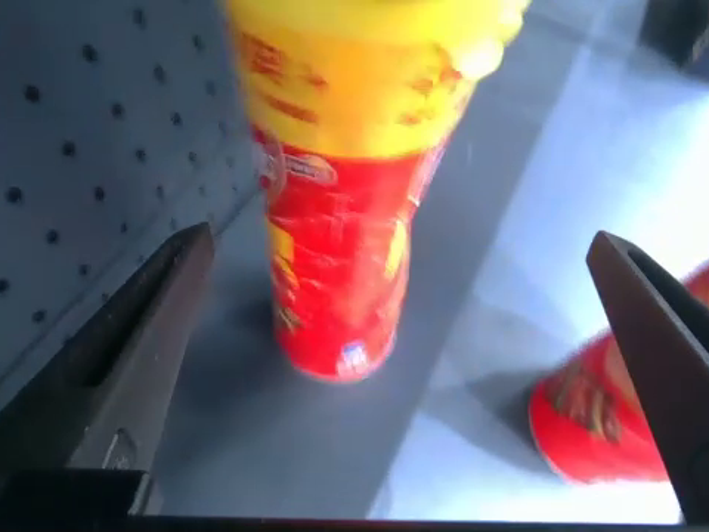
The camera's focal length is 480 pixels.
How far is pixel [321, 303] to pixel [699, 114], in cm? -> 40cm
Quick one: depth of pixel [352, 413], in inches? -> 10in
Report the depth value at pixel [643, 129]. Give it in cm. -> 39cm
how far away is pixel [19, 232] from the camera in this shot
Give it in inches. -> 6in
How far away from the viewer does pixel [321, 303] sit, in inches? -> 7in
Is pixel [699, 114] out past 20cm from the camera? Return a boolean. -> true
